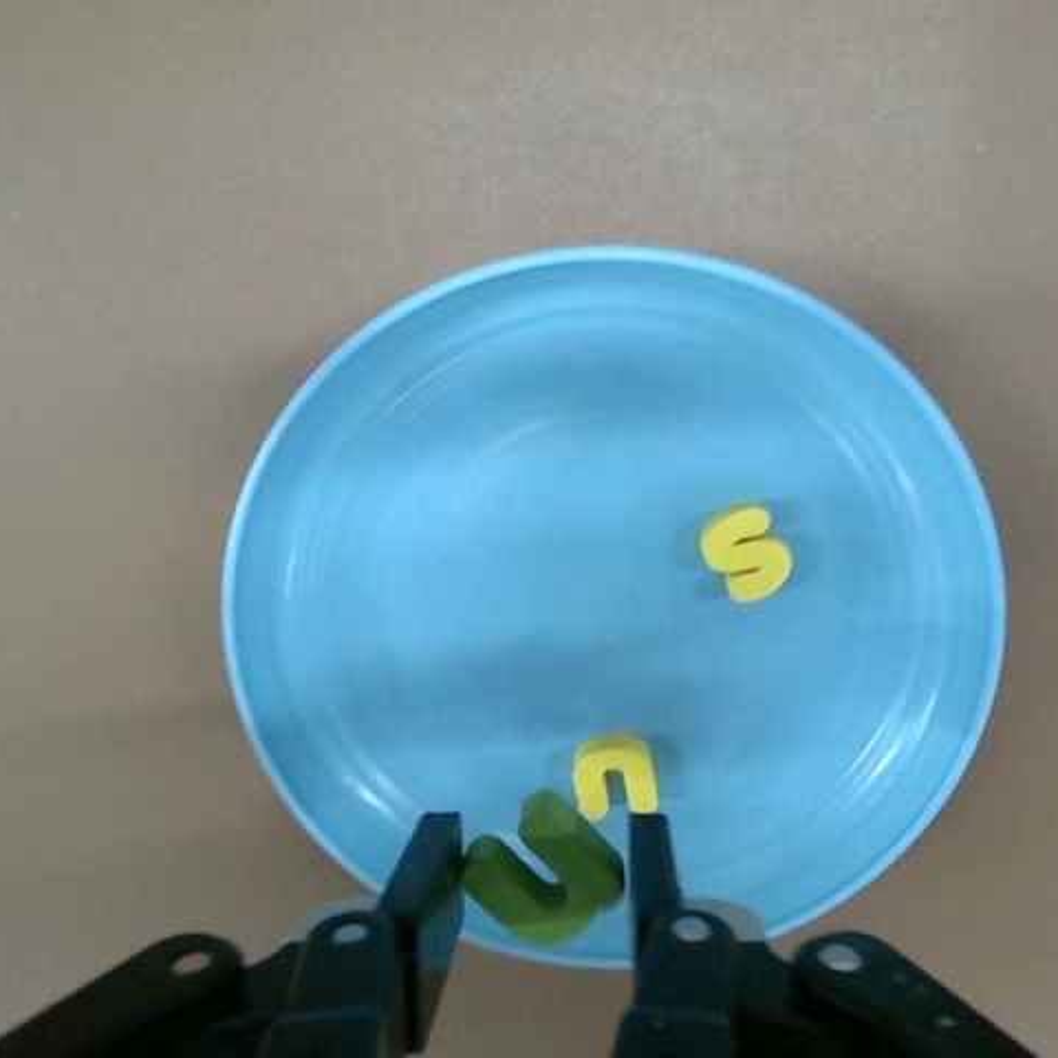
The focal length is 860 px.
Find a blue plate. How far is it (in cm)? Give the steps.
Pixel: (472, 589)
Opposite edges: (231, 535), (1002, 625)
Size in pixels = sqrt((1002 - 231)**2 + (625 - 535)**2) = 776 px
True size ~ 19.3 cm
Depth = focal length * true size / size in pixels = 860 * 19.3 / 776 = 21.4 cm
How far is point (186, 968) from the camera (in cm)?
10.6
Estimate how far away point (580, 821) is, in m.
0.158
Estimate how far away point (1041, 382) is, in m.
0.221
